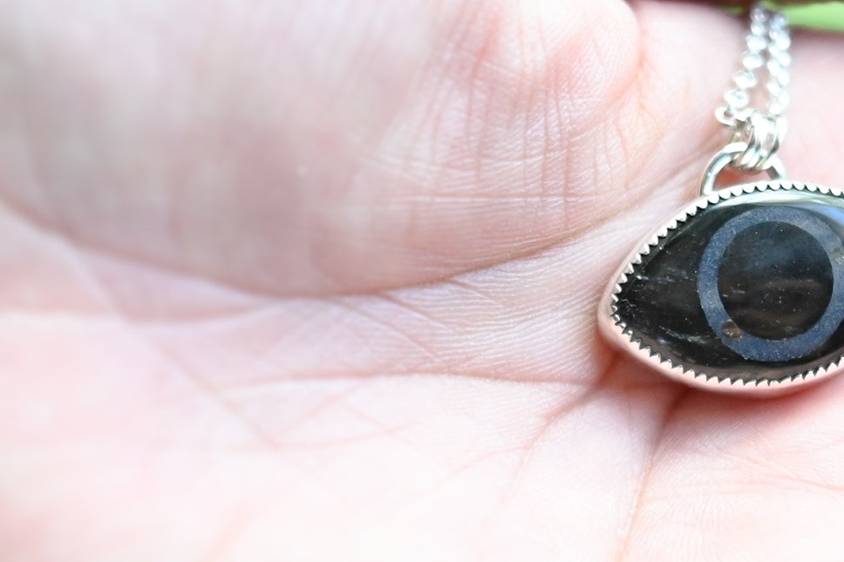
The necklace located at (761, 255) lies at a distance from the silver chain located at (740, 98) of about 1.6 centimetres.
